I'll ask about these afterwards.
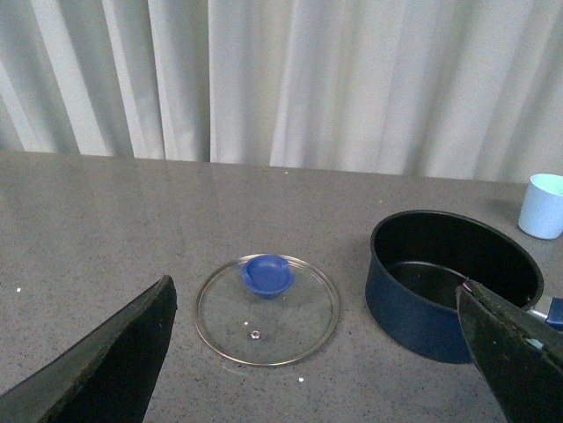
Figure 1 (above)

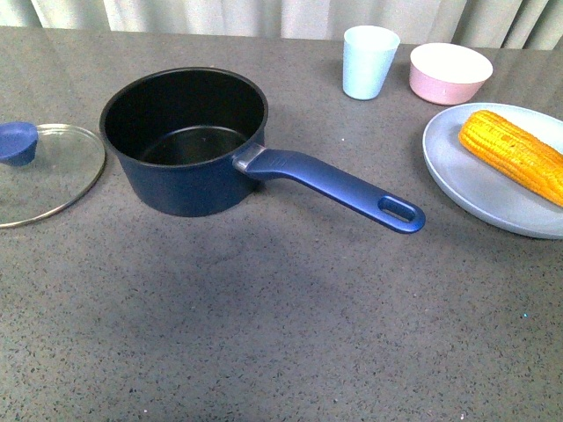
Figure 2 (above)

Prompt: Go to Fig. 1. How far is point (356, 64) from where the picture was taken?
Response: Around 0.626 metres.

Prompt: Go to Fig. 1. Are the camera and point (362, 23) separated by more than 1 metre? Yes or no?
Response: no

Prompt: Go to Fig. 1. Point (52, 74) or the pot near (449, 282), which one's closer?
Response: I'd say the pot near (449, 282).

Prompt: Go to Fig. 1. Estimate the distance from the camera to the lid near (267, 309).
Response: Approximately 0.412 metres.

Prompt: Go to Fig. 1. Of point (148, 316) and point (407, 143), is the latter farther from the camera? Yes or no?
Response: yes

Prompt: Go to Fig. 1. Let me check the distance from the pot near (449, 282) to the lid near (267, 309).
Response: About 0.239 metres, straight-line.

